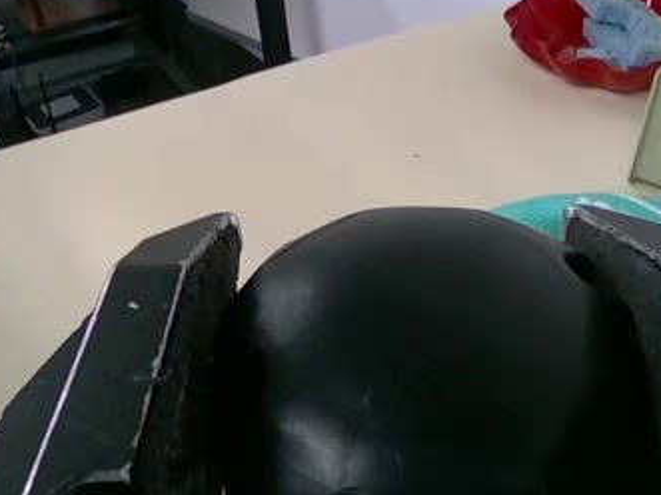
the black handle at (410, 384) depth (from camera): 7.2 cm
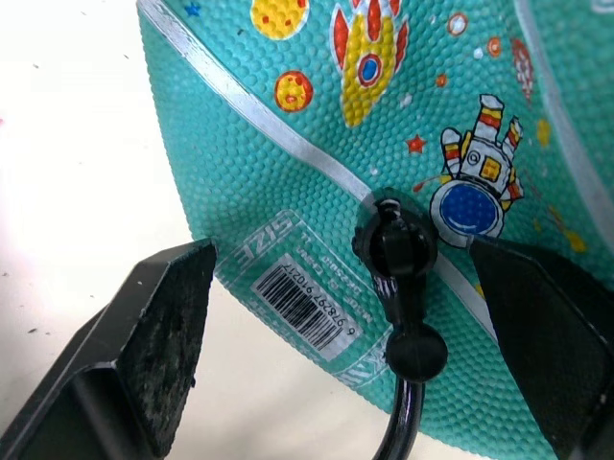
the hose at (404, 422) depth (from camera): 9.4 cm
